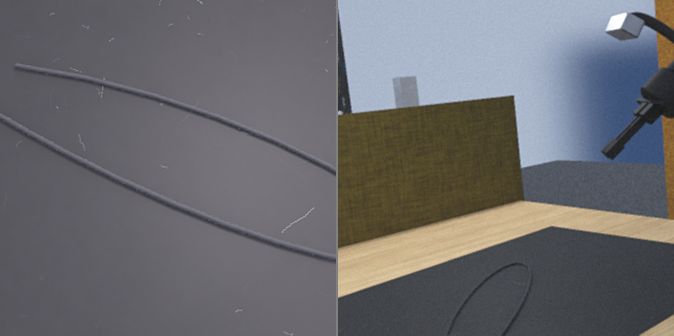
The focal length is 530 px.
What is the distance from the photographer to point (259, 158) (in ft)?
1.256

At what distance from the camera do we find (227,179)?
37.4cm

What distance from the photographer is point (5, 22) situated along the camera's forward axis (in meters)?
0.458

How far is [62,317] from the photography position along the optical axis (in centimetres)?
32.8

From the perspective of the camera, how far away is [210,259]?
0.344m

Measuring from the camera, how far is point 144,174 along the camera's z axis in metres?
0.378

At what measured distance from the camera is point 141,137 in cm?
39.5

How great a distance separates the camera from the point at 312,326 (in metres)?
0.320
